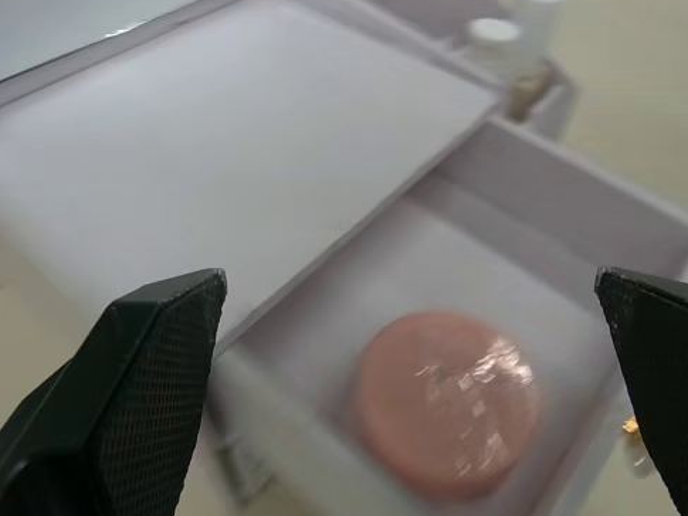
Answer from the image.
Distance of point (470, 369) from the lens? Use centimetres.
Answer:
16.8 centimetres
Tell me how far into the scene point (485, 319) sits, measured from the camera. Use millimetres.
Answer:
195 millimetres
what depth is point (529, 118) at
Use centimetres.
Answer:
30.0 centimetres
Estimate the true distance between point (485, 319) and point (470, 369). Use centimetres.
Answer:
3.1 centimetres
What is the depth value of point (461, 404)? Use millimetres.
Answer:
162 millimetres
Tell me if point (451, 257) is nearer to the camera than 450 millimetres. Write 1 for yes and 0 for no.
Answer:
1
